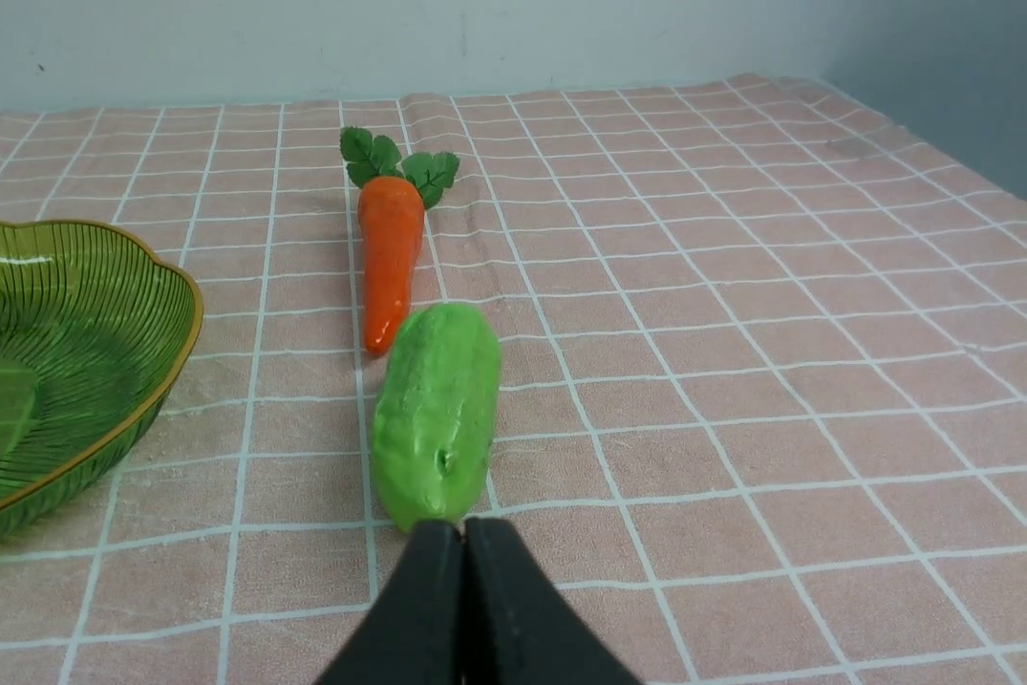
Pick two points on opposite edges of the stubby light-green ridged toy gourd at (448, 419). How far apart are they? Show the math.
Physical size ≈ 4.6 cm
Opposite edges: (375, 410), (494, 425)
Size in pixels = sqrt((494 - 375)^2 + (425 - 410)^2) = 120 px
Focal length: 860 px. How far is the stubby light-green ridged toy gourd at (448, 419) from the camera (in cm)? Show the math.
Depth = focal length * physical size / size in pixels = 860 * 4.6 / 120 = 33.0 cm
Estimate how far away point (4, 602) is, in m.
0.293
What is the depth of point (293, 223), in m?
0.543
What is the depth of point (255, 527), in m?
0.322
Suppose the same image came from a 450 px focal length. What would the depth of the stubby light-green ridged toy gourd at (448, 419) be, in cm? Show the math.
Depth = focal length * physical size / size in pixels = 450 * 4.6 / 120 = 17.2 cm
